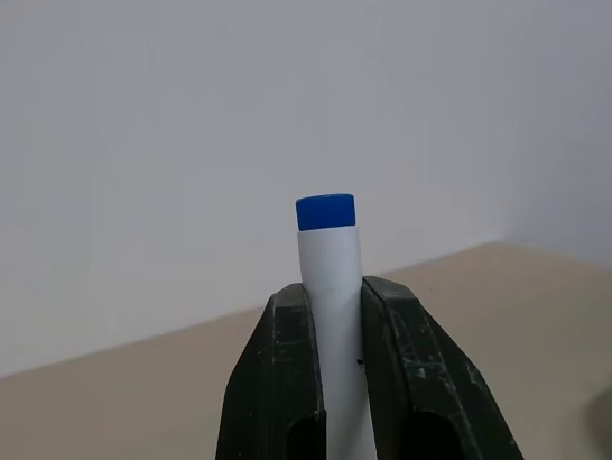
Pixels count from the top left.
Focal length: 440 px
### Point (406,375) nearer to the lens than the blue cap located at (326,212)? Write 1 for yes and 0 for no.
1

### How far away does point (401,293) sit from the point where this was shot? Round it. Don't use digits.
Three inches

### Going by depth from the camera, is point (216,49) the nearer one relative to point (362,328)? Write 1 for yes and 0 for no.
0

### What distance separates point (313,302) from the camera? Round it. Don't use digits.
Four inches

